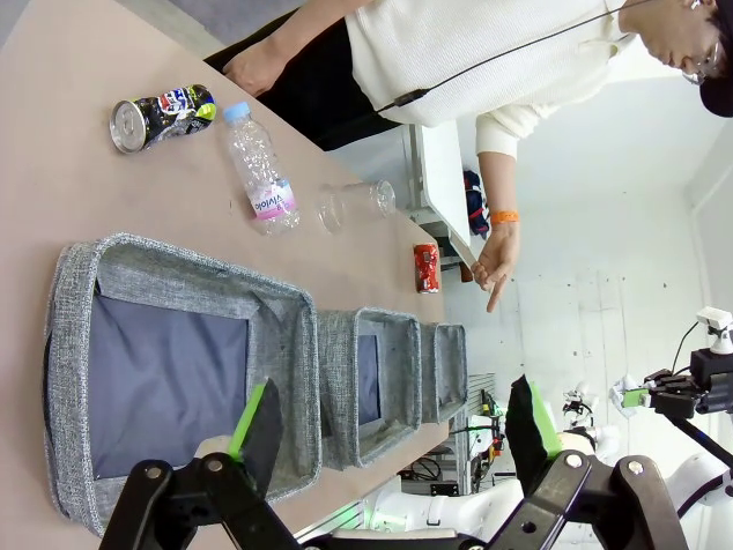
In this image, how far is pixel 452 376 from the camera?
3.627 ft

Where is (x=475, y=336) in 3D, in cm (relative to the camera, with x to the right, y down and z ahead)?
(99.4, 56.2, 370.6)

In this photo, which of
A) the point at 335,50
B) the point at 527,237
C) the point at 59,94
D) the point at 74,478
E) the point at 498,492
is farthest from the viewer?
the point at 527,237

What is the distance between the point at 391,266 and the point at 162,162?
23.48 inches

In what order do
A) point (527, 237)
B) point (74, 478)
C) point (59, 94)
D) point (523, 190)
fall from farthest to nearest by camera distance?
point (527, 237) > point (523, 190) > point (59, 94) > point (74, 478)

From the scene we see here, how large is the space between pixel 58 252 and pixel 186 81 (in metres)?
0.257

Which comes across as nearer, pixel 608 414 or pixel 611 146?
pixel 611 146

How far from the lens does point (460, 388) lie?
3.574 feet

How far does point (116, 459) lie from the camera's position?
0.293 metres

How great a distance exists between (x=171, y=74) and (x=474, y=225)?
2.615 metres

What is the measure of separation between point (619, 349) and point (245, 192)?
136.67 inches

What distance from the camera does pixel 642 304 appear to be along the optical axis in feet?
9.789

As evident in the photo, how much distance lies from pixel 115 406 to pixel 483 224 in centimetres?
276.0

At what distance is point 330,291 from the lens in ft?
2.200

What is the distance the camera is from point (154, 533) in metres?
0.076

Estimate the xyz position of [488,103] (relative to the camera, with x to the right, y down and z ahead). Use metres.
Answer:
(0.228, -0.323, 0.722)

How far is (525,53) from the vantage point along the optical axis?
0.613 meters

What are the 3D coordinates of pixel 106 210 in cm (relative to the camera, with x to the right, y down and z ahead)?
(-23.6, -5.9, 32.7)

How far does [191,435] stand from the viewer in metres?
0.376

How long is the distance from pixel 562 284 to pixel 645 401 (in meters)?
3.190

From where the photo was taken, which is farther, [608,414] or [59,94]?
[608,414]

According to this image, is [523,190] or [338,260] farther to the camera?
[523,190]

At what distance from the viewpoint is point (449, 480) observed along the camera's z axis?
2.018 m
